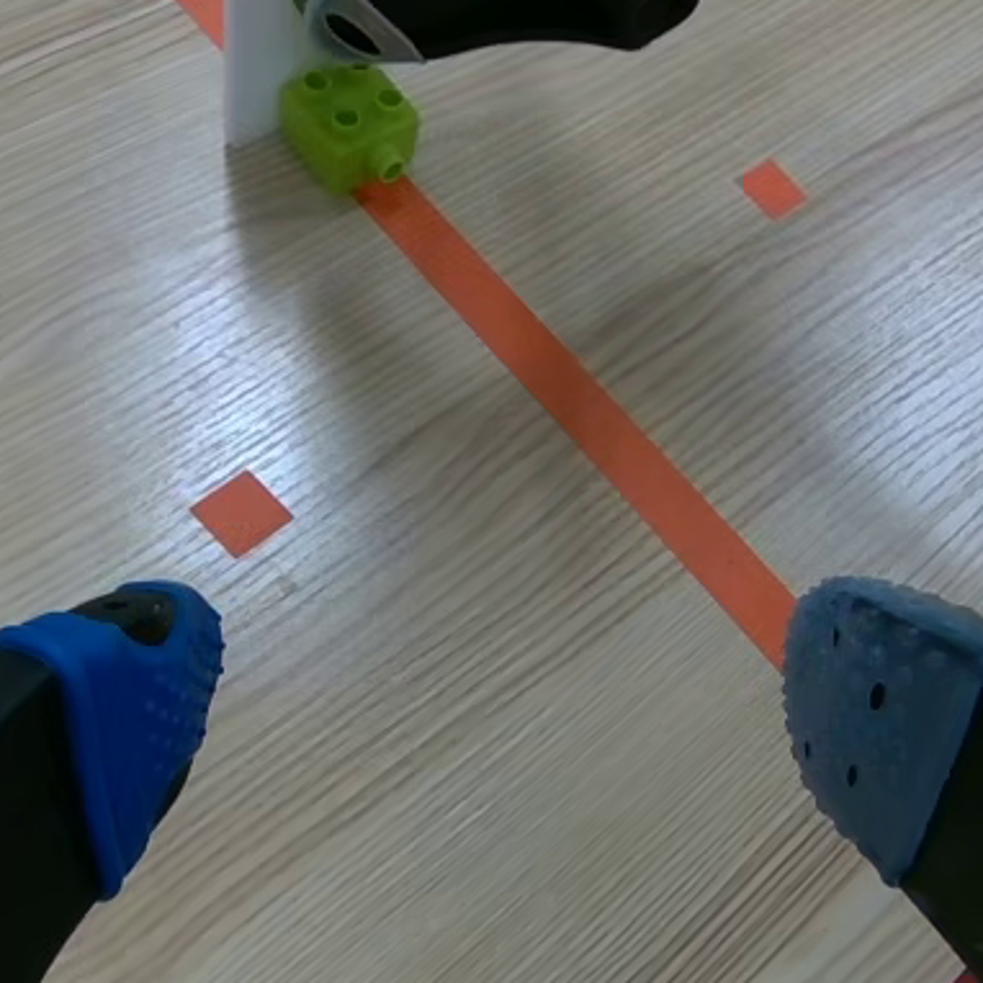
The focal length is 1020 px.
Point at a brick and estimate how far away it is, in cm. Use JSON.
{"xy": [351, 127], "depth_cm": 30.5}
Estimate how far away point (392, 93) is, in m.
0.30
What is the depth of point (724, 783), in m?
0.26
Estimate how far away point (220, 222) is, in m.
0.30
